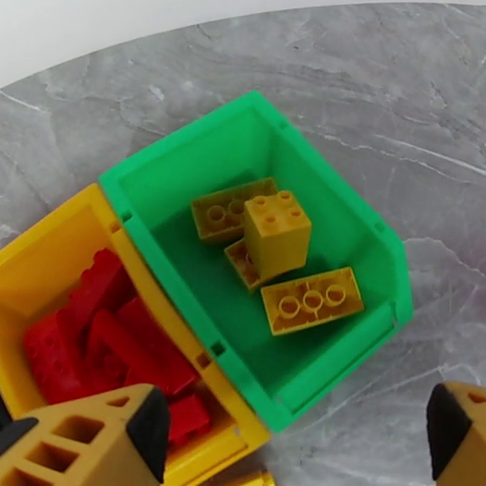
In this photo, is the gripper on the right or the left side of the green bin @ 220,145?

right

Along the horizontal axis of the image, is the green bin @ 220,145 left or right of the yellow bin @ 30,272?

right

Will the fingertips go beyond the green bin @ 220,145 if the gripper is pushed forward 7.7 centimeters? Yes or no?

No

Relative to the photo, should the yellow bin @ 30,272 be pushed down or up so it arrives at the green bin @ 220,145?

up

